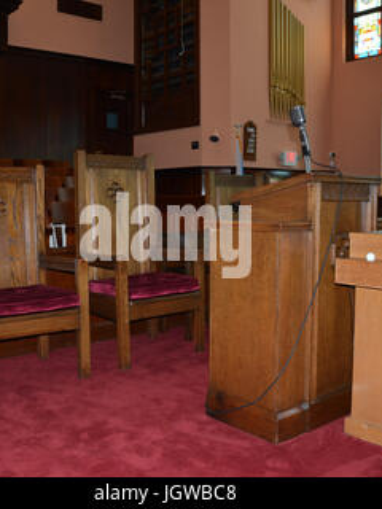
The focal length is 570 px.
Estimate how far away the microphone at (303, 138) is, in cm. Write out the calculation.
Edge pixels: (295, 104), (307, 173)
Physical span across the view ≈ 22.8 cm
Span in the image = √((307 − 295)² + (173 − 104)²) = 70 px
Depth = focal length × physical span / span in the image = 570 × 22.8 / 70 = 185.7 cm
